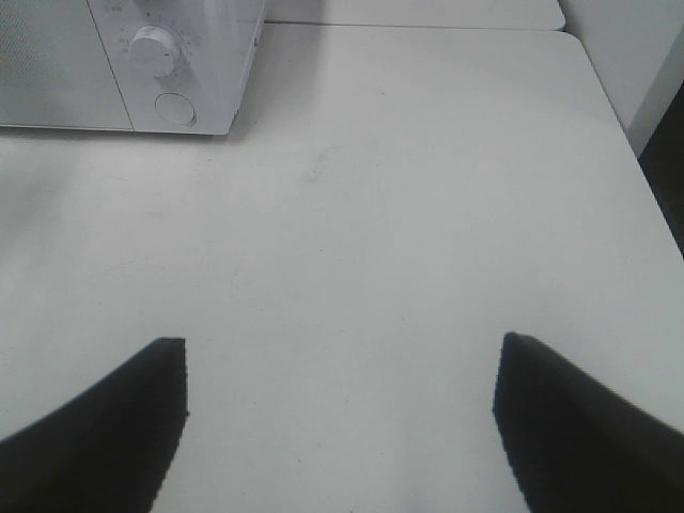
depth of the surface at x=667, y=56:
51 centimeters.
the surface at x=425, y=449 depth from viewpoint:
35 centimeters.
the surface at x=678, y=141 farther than the surface at x=168, y=244 by:
12 centimeters.
